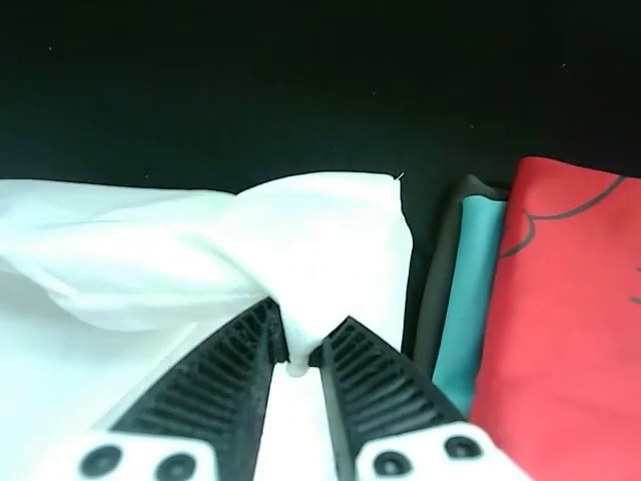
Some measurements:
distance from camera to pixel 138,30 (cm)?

25.4 cm.

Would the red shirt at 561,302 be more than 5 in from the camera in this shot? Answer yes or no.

Yes.

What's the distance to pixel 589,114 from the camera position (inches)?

9.7 in.

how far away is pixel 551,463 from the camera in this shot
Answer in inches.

6.2 in.

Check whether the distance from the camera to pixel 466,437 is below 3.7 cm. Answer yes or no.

No.

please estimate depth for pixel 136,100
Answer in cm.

24.8 cm.

